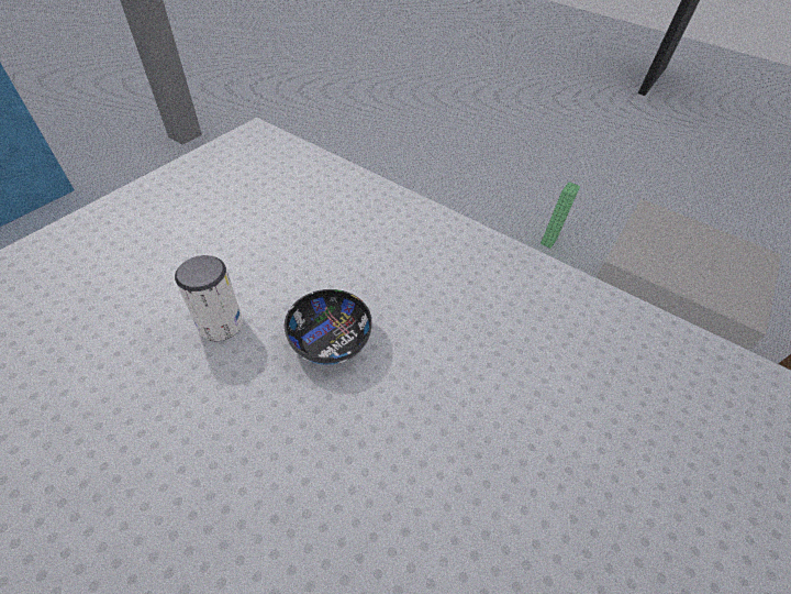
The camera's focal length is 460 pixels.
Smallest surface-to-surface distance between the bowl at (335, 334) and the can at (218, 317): 7.4 cm
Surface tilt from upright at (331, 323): 90 degrees
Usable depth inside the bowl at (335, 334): 3.9 cm
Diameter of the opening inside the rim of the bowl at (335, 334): 12.0 cm
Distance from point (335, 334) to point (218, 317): 17.0 cm
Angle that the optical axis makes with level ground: 50 degrees
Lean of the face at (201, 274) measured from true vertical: 90 degrees
